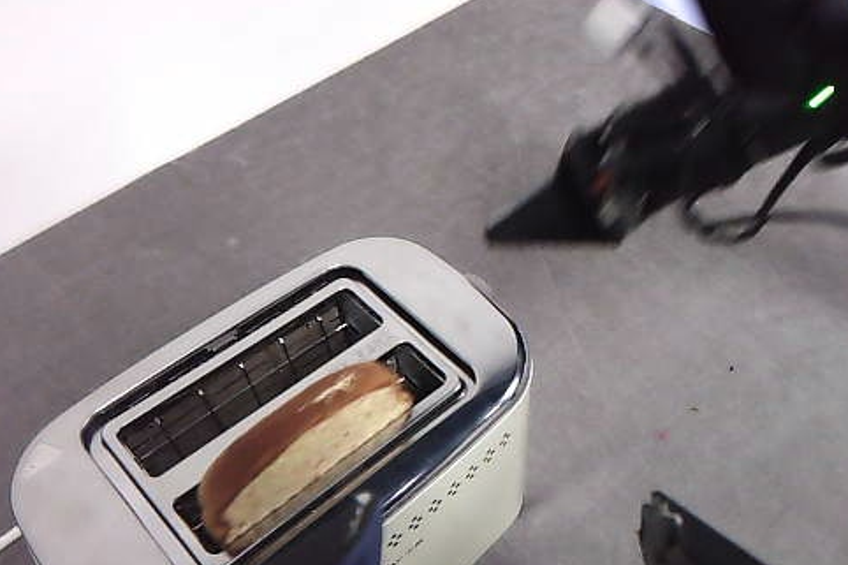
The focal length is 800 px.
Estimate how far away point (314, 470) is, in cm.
36.3
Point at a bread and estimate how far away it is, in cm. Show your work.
Position in the image: (308, 439)
Opposite edges: (204, 518), (397, 377)
Apparent size = √((397 - 204)² + (518 - 377)²) = 239 px
Physical size ≈ 10.1 cm
Depth = focal length × physical size / apparent size = 800 × 10.1 / 239 = 33.8 cm
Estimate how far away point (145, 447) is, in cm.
40.6
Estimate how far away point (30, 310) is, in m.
0.663
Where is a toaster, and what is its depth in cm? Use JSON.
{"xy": [108, 477], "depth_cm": 38.3}
